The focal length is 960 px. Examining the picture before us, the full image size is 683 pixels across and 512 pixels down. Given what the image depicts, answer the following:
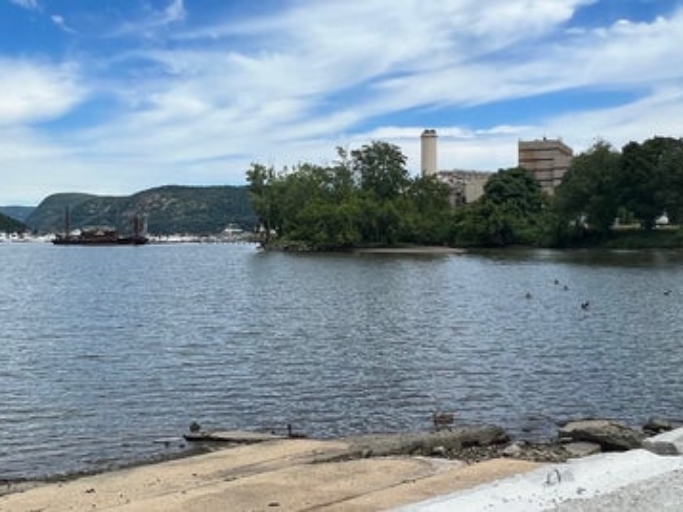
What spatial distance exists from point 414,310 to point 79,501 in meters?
38.6

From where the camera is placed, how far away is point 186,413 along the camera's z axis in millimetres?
22228

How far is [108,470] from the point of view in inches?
646

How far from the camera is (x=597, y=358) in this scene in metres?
32.7

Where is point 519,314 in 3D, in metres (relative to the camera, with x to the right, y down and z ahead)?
(8.66, 2.86, 48.02)

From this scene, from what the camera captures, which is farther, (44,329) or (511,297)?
(511,297)

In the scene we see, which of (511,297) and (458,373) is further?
(511,297)

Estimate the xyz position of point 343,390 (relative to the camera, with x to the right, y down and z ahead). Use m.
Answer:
(0.04, 3.58, 25.62)

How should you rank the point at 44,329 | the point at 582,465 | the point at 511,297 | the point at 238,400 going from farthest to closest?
the point at 511,297
the point at 44,329
the point at 238,400
the point at 582,465

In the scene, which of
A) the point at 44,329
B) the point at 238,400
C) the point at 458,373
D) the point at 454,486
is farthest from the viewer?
the point at 44,329

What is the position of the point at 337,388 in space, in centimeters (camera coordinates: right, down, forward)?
(-12, 358, 2594)

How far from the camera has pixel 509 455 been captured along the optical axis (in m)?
17.0

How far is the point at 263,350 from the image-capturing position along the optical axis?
33232mm

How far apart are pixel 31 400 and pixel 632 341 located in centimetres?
2338

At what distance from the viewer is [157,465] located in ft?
50.7

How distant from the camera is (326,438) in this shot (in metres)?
19.7

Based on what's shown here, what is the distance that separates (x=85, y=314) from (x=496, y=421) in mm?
30116

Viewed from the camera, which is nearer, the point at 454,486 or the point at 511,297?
the point at 454,486

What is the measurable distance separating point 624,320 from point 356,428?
1097 inches

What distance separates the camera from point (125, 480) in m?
13.9

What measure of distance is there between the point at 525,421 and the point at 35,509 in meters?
12.8

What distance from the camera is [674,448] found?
759 cm

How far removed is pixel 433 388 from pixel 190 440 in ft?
29.5
